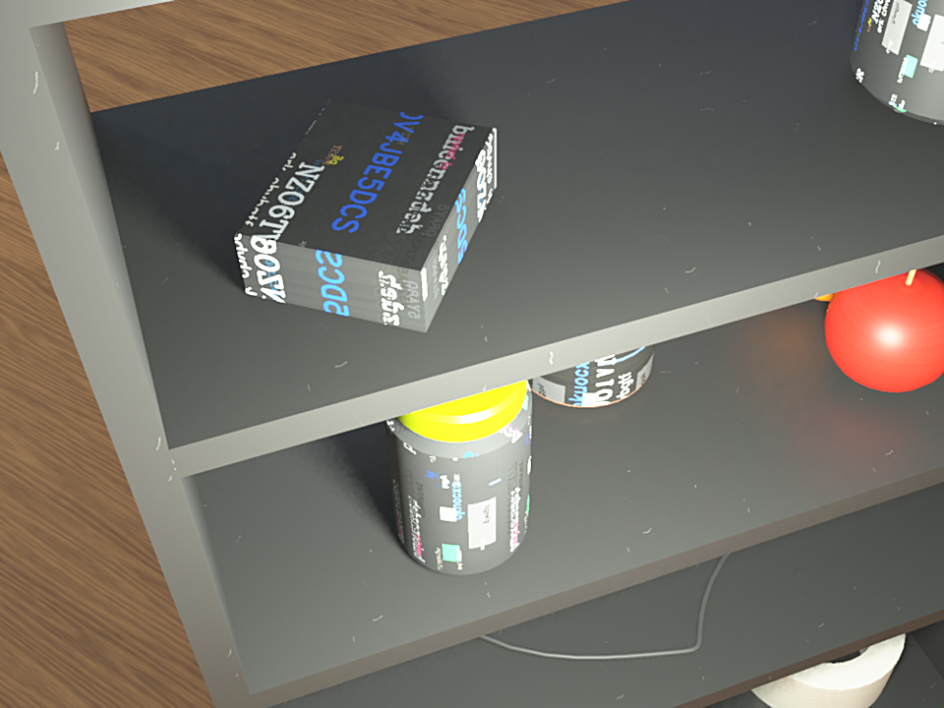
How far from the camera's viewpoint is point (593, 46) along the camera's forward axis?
51.4 centimetres

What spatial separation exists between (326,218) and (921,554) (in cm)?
48.7

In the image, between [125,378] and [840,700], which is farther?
[840,700]

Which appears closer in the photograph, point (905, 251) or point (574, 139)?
point (905, 251)

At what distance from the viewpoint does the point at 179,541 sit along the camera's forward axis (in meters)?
0.391

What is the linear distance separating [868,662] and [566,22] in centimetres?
49.9

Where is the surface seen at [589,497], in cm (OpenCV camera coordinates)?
(5.6, 6.8, 54.3)

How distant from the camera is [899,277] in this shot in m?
0.556

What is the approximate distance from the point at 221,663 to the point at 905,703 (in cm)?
55.9

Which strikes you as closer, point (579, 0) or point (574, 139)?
point (574, 139)

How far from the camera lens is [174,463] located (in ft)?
1.194

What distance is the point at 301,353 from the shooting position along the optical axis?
15.21 inches

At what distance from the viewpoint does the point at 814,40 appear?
0.515m

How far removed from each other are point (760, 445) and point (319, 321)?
262mm

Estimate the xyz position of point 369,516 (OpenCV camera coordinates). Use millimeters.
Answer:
(-48, 76, 538)

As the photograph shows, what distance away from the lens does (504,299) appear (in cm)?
40.3

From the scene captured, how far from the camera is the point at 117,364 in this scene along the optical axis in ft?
1.071
